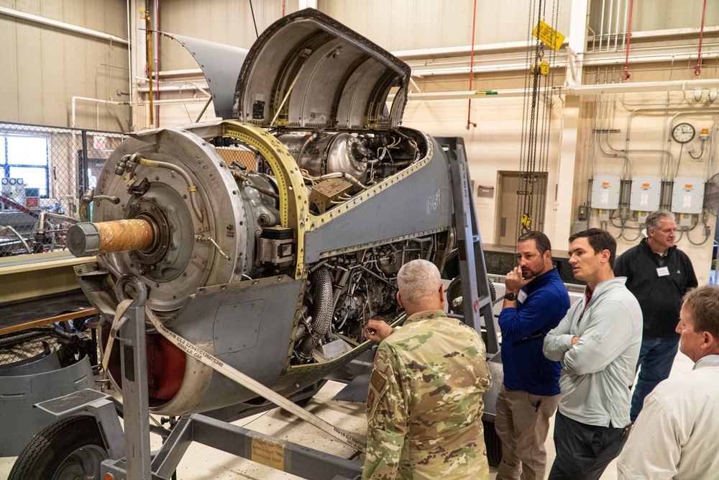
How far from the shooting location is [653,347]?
4422mm

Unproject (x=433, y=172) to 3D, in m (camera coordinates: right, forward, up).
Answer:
(0.60, 4.40, 0.54)

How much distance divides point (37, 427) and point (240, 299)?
8.23 feet

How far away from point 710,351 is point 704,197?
315 inches

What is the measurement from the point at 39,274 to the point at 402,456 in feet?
15.2

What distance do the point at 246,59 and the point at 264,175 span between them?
103cm

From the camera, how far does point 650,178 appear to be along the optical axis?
8.61 m

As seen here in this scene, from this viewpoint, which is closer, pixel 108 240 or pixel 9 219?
pixel 108 240

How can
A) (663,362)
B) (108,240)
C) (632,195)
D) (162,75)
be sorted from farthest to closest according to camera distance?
(162,75) → (632,195) → (663,362) → (108,240)

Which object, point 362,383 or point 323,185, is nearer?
point 323,185

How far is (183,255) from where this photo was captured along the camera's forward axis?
288cm

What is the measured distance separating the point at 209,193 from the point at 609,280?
2051mm

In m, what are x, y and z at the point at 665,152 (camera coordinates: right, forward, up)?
(4.82, 8.62, 1.38)

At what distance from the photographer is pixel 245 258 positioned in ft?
9.16

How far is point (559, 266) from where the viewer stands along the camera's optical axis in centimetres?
656

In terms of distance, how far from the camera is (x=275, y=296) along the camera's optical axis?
2.88m

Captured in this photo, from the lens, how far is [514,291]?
10.5 ft

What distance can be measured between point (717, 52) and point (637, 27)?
1.25 m

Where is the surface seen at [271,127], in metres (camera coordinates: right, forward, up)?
(-0.68, 4.21, 0.87)

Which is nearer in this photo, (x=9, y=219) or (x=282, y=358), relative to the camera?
(x=282, y=358)

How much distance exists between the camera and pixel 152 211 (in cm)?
289

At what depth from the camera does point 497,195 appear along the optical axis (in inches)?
388

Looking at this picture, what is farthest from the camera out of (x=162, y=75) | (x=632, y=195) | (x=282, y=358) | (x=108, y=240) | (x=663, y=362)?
(x=162, y=75)
